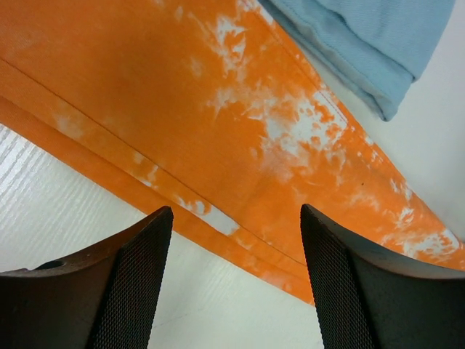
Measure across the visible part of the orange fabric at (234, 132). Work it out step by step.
Physical size ≈ 17.4 cm
Endpoints: (175, 228), (291, 41)
Apparent size = sqrt((291 - 175)^2 + (228 - 41)^2) = 220 px
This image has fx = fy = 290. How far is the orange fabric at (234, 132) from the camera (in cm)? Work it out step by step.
Depth = focal length * physical size / apparent size = 290 * 17.4 / 220 = 22.9 cm
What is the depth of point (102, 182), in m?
0.20
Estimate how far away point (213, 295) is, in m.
0.27
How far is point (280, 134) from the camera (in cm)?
25.0
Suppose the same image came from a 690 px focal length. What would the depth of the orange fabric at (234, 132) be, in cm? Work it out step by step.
Depth = focal length * physical size / apparent size = 690 * 17.4 / 220 = 54.6 cm
